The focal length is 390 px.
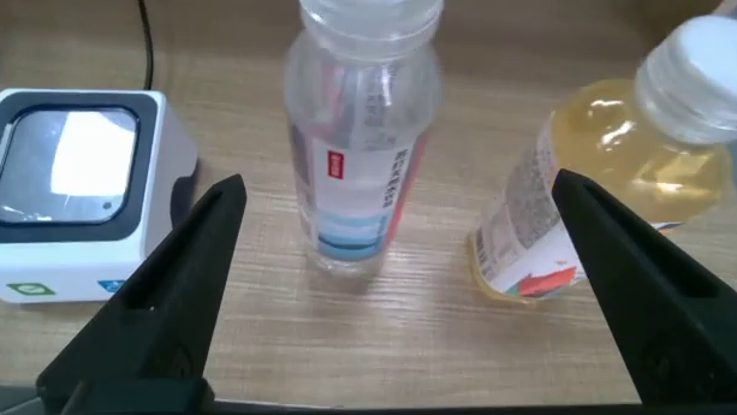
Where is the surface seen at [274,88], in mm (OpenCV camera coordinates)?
(-80, -102, 335)

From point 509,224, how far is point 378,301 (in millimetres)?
100

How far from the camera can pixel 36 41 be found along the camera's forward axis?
31.9cm

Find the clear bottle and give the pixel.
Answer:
[358, 147]

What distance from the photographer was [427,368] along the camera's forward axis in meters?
0.25

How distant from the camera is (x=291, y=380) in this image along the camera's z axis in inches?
9.09

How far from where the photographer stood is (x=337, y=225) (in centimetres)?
19.9

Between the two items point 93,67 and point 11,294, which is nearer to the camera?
point 11,294

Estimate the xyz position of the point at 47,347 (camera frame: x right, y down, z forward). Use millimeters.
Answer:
(-191, 83, 230)

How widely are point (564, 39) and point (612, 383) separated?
0.33 meters

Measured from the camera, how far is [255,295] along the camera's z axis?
25.1 cm

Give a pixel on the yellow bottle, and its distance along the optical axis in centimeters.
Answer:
(618,147), 15.5 centimeters

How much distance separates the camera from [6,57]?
30.8 cm

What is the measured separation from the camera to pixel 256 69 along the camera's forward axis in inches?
13.46

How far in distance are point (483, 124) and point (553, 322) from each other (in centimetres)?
17.5

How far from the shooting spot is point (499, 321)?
269 millimetres

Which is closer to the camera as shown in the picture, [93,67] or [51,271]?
[51,271]

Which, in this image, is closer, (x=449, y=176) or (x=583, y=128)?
(x=583, y=128)

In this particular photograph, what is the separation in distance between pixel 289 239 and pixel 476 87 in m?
0.23
